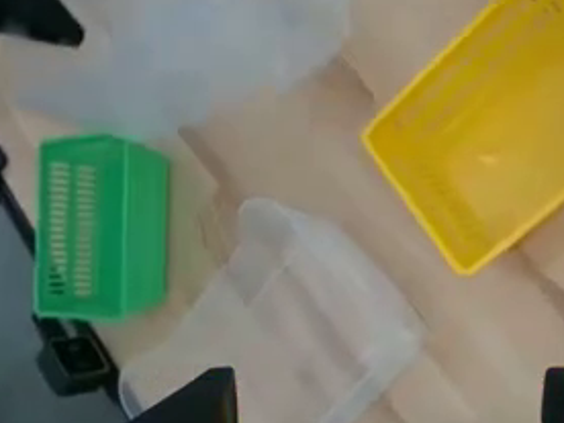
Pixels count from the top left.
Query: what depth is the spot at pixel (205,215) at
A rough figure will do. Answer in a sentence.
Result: The spot at pixel (205,215) has a depth from the camera of 22 in.
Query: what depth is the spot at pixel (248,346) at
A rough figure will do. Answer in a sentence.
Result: The spot at pixel (248,346) has a depth from the camera of 20 in.
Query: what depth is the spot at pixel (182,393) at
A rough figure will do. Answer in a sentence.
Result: The spot at pixel (182,393) has a depth from the camera of 4 in.
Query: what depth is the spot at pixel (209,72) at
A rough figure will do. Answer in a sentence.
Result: The spot at pixel (209,72) has a depth from the camera of 22 in.
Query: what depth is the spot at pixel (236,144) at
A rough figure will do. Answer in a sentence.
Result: The spot at pixel (236,144) has a depth from the camera of 21 in.
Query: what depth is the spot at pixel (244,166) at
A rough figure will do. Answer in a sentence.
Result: The spot at pixel (244,166) has a depth from the camera of 21 in.
